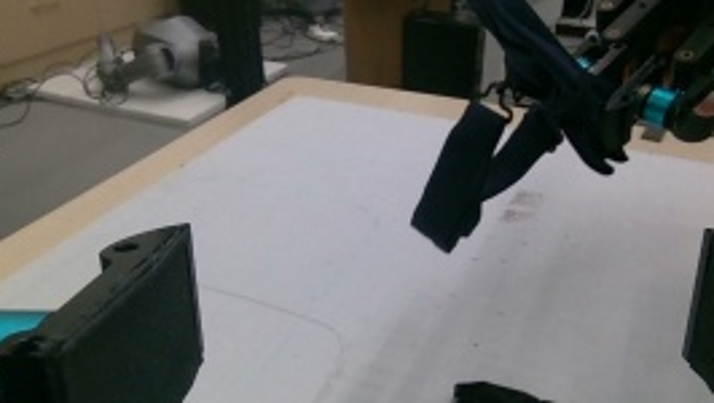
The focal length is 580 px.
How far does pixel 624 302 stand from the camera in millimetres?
355

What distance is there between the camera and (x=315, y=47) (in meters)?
3.082

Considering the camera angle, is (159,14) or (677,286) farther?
(159,14)

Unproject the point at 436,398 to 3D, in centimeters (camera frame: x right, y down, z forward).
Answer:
(4.1, 10.2, 29.6)

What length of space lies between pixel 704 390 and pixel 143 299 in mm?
312

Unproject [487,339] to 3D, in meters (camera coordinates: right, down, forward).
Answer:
(0.075, 0.080, 0.331)

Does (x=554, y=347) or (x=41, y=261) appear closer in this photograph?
(x=554, y=347)

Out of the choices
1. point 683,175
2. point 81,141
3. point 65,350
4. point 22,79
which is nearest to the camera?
point 65,350

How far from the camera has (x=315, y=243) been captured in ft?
1.381

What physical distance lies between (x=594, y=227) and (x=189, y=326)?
1.290 feet

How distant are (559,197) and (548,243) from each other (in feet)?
0.224

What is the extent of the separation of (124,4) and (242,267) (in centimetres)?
307.8

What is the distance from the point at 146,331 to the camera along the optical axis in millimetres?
79

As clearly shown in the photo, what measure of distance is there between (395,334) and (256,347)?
80 millimetres

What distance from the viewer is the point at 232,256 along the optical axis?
0.409 m

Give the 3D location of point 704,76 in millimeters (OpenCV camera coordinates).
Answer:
(144, -52, 235)

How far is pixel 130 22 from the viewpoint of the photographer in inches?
122.65

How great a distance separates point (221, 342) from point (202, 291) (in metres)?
0.052

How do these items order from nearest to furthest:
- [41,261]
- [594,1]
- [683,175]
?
[41,261]
[683,175]
[594,1]

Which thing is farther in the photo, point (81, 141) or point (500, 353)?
point (81, 141)

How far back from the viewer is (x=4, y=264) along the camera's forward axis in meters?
0.428

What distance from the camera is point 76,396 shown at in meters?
0.063

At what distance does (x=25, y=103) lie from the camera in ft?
8.246
